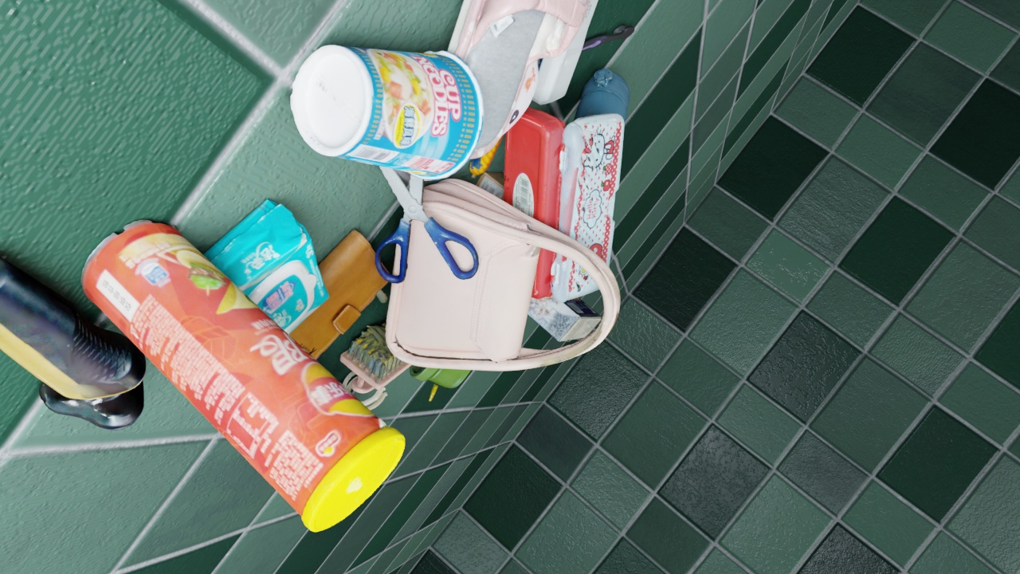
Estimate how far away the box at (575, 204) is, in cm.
78.2
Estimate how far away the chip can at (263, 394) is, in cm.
44.1
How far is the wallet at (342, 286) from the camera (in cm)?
71.3
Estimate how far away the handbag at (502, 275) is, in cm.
75.4
